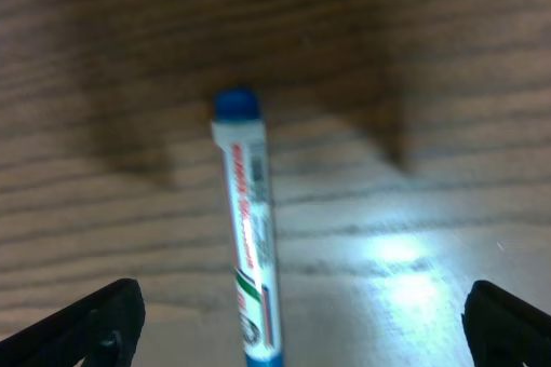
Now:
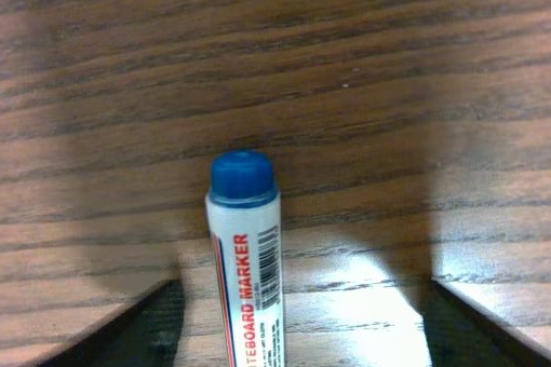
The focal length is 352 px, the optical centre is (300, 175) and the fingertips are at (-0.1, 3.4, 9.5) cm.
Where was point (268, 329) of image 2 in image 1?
[260, 220]
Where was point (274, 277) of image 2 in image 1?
[262, 180]
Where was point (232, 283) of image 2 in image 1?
[233, 182]
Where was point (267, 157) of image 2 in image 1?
[254, 93]
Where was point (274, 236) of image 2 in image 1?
[262, 150]
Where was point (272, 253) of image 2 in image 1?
[260, 162]
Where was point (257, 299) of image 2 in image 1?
[251, 196]
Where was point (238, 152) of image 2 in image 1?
[234, 91]
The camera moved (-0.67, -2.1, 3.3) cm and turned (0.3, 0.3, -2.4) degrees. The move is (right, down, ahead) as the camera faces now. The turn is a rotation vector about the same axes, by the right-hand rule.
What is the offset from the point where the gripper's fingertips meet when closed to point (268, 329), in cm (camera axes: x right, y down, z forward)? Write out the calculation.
Same point in image 1: (260, 220)
Lens distortion: small
Corrected for the turn = (260, 220) rotated by (-0.3, -0.3, 2.4) degrees = (256, 220)
Parallax in y = 220 - 329 = -109 px
Pixels from centre = 220 - 175 = 45 px
Depth = (focal length × move down - pixels from centre × move ahead) / parallax = (352 × (-2.1) - 45 × 3.3) / (-109) = (-739.2 - 148.5) / (-109) = -887.7 / (-109) = 8.1 cm
Right of the camera = (x - centre x) × depth / focal length = (268 - 300) × 8.1 / 352 = -0.7 cm
Down from the camera = (y - centre y) × depth / focal length = (329 - 175) × 8.1 / 352 = 3.5 cm
From the fingertips = (right, down, depth) - fingertips = (-0.7, 3.5, 8.1) - (-0.1, 3.4, 9.5) = (-0.6, 0.1, -1.4) cm
Between the fingers? yes
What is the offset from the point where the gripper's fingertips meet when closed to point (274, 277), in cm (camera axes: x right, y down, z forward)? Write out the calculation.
Same point in image 1: (262, 180)
Lens distortion: small
Corrected for the turn = (262, 180) rotated by (-0.3, -0.3, 2.4) degrees = (260, 180)
Parallax in y = 180 - 277 = -97 px
Pixels from centre = 180 - 175 = 5 px
Depth = (focal length × move down - pixels from centre × move ahead) / parallax = (352 × (-2.1) - 5 × 3.3) / (-97) = (-739.2 - 16.5) / (-97) = -755.7 / (-97) = 7.8 cm
Right of the camera = (x - centre x) × depth / focal length = (274 - 300) × 7.8 / 352 = -0.6 cm
Down from the camera = (y - centre y) × depth / focal length = (277 - 175) × 7.8 / 352 = 2.3 cm
From the fingertips = (right, down, depth) - fingertips = (-0.6, 2.3, 7.8) - (-0.1, 3.4, 9.5) = (-0.5, -1.1, -1.7) cm
Between the fingers? maybe
